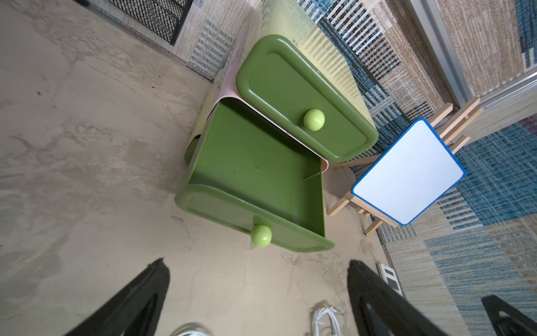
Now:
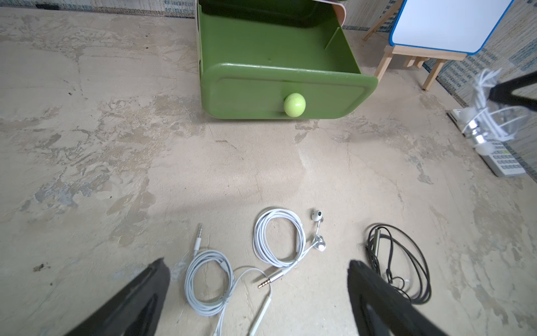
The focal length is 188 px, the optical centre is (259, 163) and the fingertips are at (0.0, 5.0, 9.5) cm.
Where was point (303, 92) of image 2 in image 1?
[272, 228]
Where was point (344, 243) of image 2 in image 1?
out of view
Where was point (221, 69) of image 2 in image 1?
[206, 188]
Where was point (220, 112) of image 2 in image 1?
[189, 209]
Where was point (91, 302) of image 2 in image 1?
out of view
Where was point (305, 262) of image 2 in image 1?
out of view
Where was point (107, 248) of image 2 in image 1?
out of view
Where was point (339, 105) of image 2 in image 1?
[298, 246]
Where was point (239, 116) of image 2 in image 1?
[206, 215]
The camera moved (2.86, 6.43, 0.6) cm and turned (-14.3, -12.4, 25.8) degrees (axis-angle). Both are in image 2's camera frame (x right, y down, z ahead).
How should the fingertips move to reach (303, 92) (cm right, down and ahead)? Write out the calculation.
In image 1: (272, 228)
Lens distortion: small, but non-square pixels can throw off triangulation
Depth by eye ~ 20.0 cm
Right of the camera ~ 4.7 cm
Down from the camera ~ -7.1 cm
From the fingertips = (right, down, depth) - fingertips = (4.7, -7.1, 20.0) - (0.0, 5.0, 9.5) = (4.7, -12.1, 10.5) cm
If I closed now, would that point be between the fingertips? no
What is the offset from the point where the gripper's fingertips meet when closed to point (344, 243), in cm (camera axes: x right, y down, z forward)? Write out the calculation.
In image 1: out of view, so can't triangulate
Depth by eye ~ 24.8 cm
Right of the camera ~ 11.2 cm
Down from the camera ~ 9.9 cm
From the fingertips = (right, down, depth) - fingertips = (11.2, 9.9, 24.8) - (0.0, 5.0, 9.5) = (11.2, 4.9, 15.3) cm
If I closed now, would that point be between the fingertips? no
